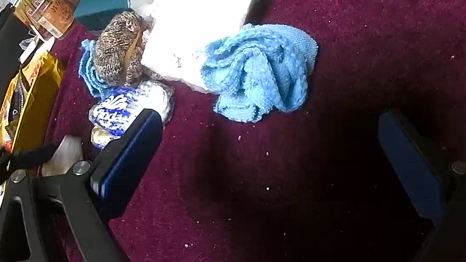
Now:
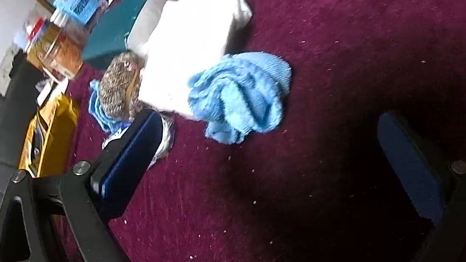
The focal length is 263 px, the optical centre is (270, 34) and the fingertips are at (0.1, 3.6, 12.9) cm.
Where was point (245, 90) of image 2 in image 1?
[273, 64]
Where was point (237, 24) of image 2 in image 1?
out of view
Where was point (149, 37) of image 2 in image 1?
out of view
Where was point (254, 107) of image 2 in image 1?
[280, 84]
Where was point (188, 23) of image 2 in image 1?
out of view
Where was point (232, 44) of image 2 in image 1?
[251, 15]
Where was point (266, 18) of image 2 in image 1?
out of view
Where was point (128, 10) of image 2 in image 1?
out of view
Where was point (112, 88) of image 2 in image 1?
[110, 49]
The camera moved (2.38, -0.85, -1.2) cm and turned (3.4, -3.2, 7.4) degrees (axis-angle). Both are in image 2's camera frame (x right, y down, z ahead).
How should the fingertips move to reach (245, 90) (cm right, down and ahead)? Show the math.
Same point in image 1: (273, 64)
Lens distortion: small
With the camera's turn undone = (273, 64) rotated by (-3.4, 3.2, -7.4) degrees = (293, 78)
Parallax in x = 293 - 245 = 48 px
Pixels from centre = 293 - 270 = 23 px
Depth = (focal length × move right - pixels from centre × move ahead) / parallax = (263 × 2.38 - 23 × (-1.2)) / 48 = (625.94 - (-27.6)) / 48 = 653.54 / 48 = 13.6 cm
Right of the camera = (x - centre x) × depth / focal length = (245 - 270) × 13.6 / 263 = -1.3 cm
Down from the camera = (y - centre y) × depth / focal length = (90 - 34) × 13.6 / 263 = 2.9 cm
From the fingertips = (right, down, depth) - fingertips = (-1.3, 2.9, 13.6) - (0.1, 3.6, 12.9) = (-1.4, -0.7, 0.7) cm
Would closing now pinch that exact spot? maybe
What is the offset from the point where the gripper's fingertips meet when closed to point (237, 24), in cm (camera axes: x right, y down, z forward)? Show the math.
Same point in image 1: out of view, so can't triangulate
Depth by eye ≈ 19.5 cm
Right of the camera = (x - centre x) × depth / focal length = (237 - 270) × 19.5 / 263 = -2.4 cm
Down from the camera = (y - centre y) × depth / focal length = (24 - 34) × 19.5 / 263 = -0.7 cm
From the fingertips = (right, down, depth) - fingertips = (-2.4, -0.7, 19.5) - (0.1, 3.6, 12.9) = (-2.5, -4.3, 6.6) cm
Would closing now pinch that exact spot? no
